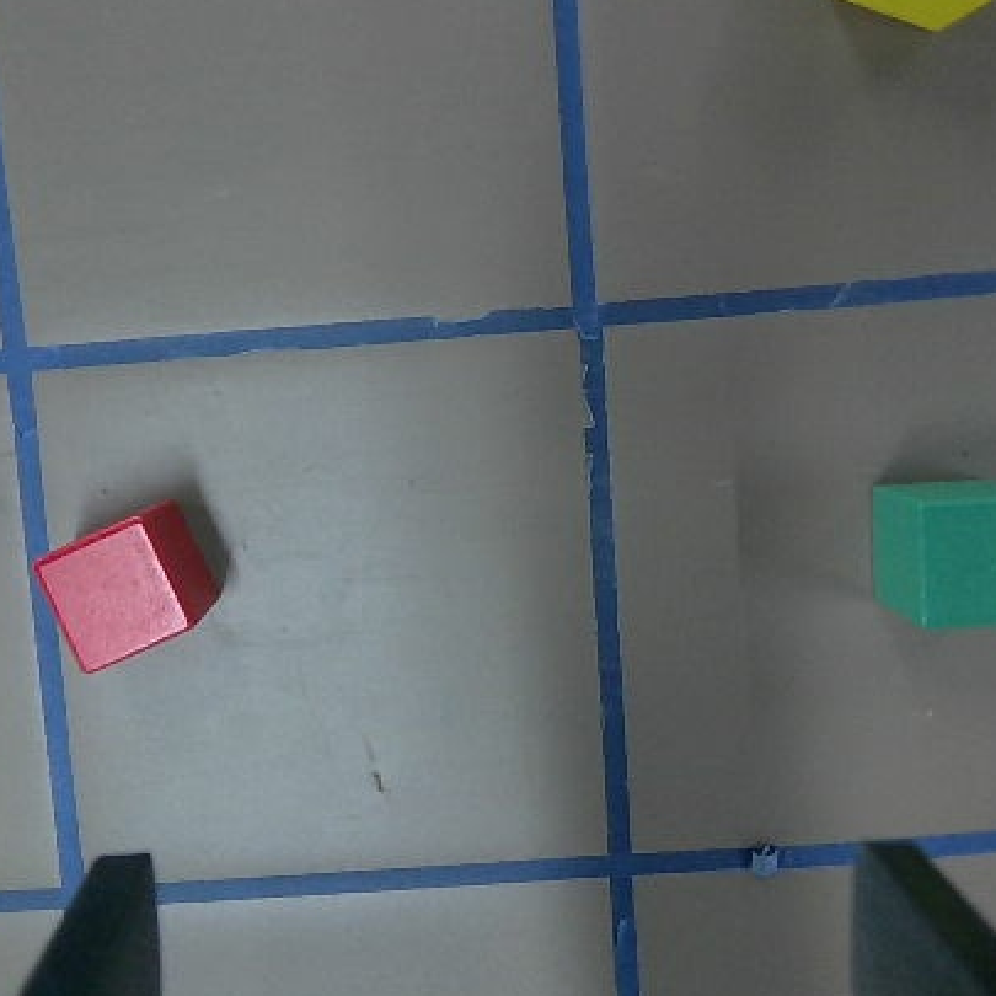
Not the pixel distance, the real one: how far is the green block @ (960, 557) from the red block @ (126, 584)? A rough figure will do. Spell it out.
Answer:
Thirty-two centimetres.
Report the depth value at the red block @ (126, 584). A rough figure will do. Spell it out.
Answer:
Forty-four centimetres.
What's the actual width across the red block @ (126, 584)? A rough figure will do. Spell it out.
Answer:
Six centimetres.
